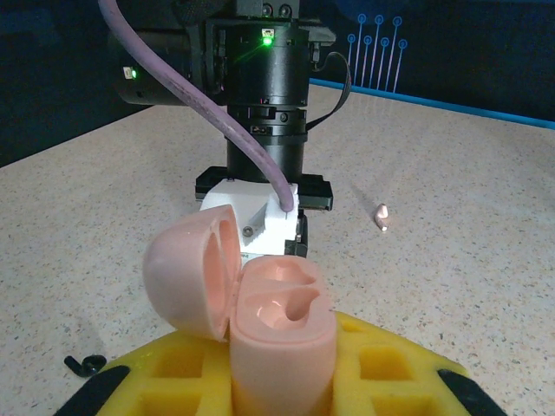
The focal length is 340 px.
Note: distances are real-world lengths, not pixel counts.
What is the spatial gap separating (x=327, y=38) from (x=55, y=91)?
0.50 metres

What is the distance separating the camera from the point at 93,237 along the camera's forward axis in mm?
367

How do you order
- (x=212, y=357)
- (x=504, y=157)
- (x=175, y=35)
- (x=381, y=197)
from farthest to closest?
(x=504, y=157), (x=381, y=197), (x=175, y=35), (x=212, y=357)

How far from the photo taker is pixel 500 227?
0.36 metres

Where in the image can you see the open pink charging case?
[282,325]

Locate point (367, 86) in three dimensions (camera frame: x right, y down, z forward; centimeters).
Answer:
(19.9, -26.8, 74.3)

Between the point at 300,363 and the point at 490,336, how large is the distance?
0.27 metres

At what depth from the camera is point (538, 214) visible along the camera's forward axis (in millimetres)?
373

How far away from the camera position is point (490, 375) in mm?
237

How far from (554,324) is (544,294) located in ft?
0.10

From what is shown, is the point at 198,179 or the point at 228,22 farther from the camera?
the point at 198,179

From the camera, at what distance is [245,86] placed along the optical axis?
214 millimetres

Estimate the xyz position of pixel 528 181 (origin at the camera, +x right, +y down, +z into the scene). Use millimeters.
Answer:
(320, -33, 426)

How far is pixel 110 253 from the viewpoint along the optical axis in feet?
1.14

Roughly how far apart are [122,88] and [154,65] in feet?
0.36

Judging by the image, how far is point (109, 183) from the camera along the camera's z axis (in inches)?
17.85

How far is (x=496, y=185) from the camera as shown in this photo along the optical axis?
421 mm

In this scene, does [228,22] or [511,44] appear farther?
[511,44]
